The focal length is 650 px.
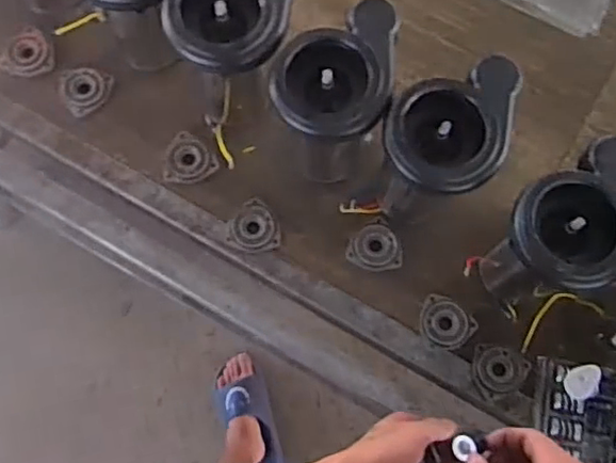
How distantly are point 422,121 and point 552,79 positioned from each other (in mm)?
324

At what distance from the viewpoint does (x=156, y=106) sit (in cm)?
86.9

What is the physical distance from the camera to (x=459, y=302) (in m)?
0.801

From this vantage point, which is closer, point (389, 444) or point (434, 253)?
point (389, 444)

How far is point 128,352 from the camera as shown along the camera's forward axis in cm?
159.5

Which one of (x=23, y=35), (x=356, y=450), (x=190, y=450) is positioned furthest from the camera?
(x=190, y=450)

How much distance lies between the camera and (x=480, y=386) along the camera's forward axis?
2.529 feet

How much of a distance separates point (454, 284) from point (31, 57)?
619mm

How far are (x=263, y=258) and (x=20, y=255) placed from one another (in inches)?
40.11

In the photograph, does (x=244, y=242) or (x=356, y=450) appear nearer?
(x=356, y=450)

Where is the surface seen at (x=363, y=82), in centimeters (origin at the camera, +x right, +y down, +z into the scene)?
(5.8, -15.3, 67.8)

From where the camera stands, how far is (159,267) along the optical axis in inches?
31.40

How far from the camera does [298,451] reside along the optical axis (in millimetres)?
1554

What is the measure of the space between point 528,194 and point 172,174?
0.440 meters

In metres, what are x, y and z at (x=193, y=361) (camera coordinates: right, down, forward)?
(-0.283, 0.321, 1.607)

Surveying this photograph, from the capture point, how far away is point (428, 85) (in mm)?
662

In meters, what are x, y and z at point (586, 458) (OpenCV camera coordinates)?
(0.326, 0.265, 0.738)

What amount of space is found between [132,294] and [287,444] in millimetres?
549

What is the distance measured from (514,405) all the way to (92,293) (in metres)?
1.143

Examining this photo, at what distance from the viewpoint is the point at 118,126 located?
885 millimetres

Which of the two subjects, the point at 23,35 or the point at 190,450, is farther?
the point at 190,450

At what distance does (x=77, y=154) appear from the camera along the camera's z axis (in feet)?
2.789

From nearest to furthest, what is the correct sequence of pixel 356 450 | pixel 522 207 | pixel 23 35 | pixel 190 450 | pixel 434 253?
pixel 356 450, pixel 522 207, pixel 434 253, pixel 23 35, pixel 190 450
